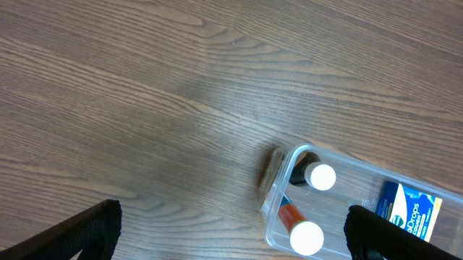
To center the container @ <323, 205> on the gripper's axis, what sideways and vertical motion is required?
You'd move 15.0 centimeters right and 20.7 centimeters down.
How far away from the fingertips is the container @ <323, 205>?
Close to 33.8 centimeters.
